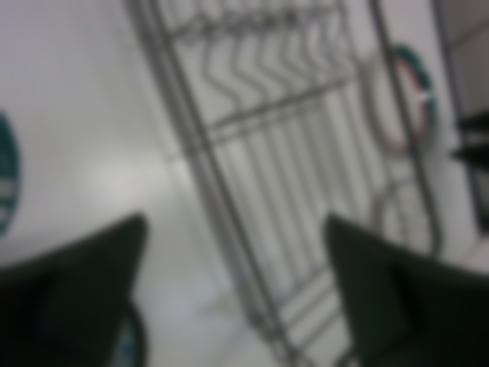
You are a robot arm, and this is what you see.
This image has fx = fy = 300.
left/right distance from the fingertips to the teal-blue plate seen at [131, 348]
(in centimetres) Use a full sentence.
The side-to-side move that centers the gripper on the teal-blue plate seen at [131, 348] is 9.2 centimetres to the left.
